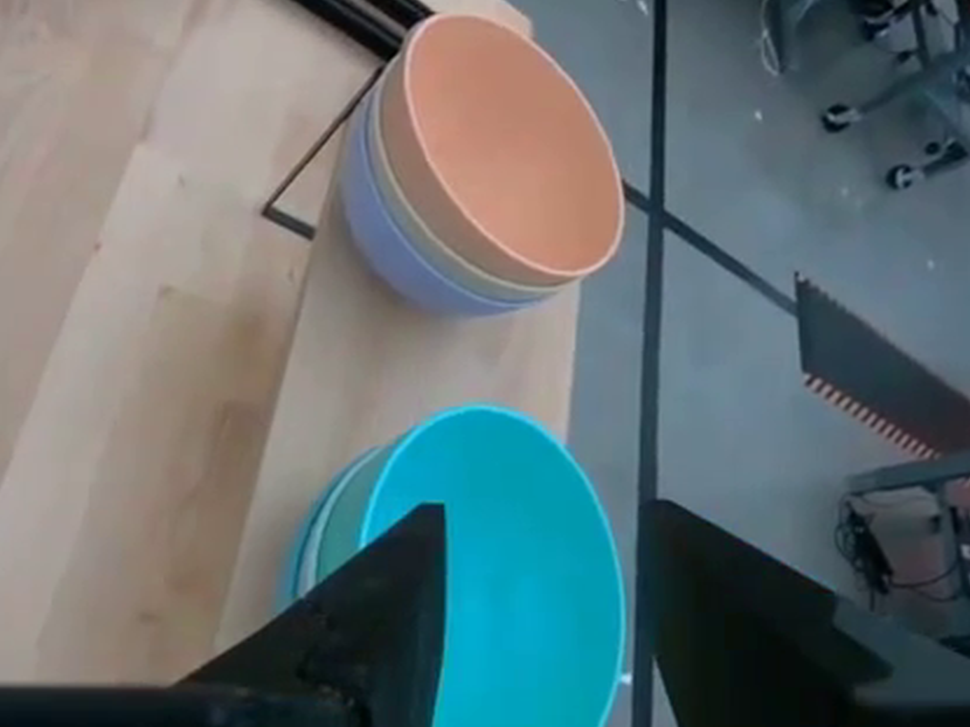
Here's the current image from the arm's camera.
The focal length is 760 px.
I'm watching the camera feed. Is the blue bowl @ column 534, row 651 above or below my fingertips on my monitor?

below

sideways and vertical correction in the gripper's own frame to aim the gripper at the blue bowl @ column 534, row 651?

right by 2.3 cm, down by 18.7 cm

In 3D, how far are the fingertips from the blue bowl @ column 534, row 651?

28.1 cm

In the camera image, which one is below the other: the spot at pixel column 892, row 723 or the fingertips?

the spot at pixel column 892, row 723

